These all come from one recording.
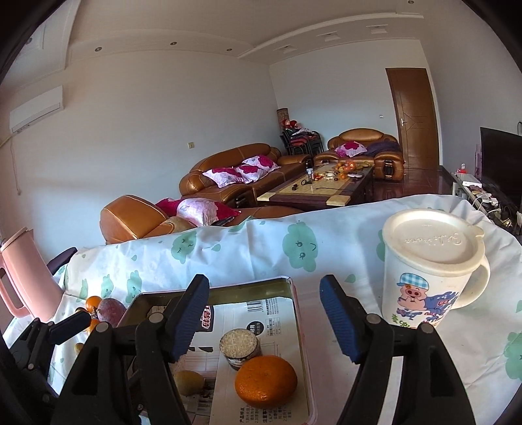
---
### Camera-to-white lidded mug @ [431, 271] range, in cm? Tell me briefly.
Depth: 9.3cm.

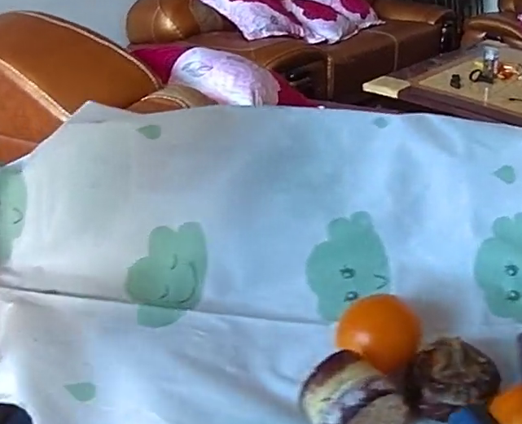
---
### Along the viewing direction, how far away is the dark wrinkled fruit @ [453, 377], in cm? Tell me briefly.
18.1cm or so.

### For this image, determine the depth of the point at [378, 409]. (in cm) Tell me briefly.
Looks like 16.4cm.

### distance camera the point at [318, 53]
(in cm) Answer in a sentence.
Its depth is about 220.8cm.

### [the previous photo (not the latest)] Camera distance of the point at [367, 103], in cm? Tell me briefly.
Around 310.9cm.

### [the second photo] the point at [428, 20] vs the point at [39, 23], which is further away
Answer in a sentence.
The point at [428, 20] is farther.

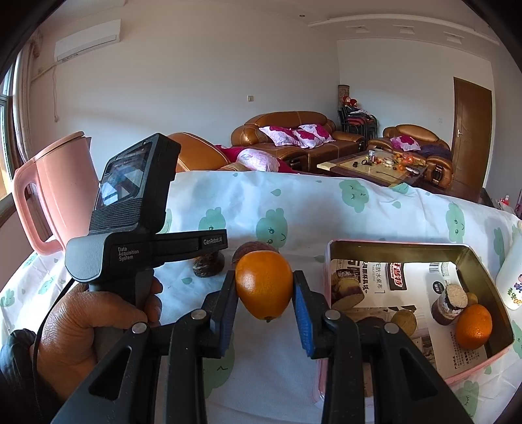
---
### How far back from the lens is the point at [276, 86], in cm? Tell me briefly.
Depth: 262.3cm.

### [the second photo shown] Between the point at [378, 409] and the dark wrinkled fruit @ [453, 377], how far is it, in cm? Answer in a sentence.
It comes to 3.9cm.

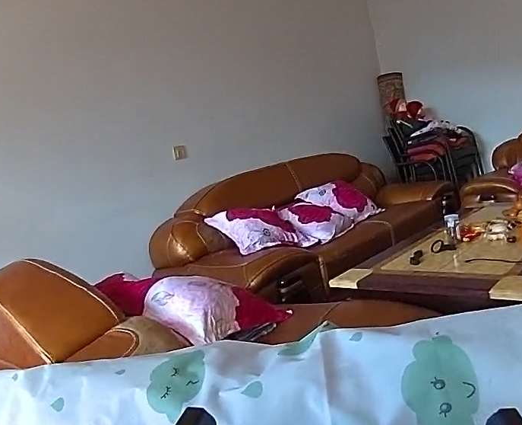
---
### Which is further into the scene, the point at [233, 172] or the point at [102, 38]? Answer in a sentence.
The point at [233, 172], it's more distant.

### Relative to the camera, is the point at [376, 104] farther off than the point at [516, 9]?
Yes

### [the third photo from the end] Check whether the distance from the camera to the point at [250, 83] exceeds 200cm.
No

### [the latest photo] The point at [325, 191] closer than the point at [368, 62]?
Yes

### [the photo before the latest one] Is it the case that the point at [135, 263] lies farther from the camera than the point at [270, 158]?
No

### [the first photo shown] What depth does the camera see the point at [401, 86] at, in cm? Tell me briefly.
Looks like 252.2cm.

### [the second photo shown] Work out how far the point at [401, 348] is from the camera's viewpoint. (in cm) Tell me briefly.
Roughly 19.9cm from the viewpoint.

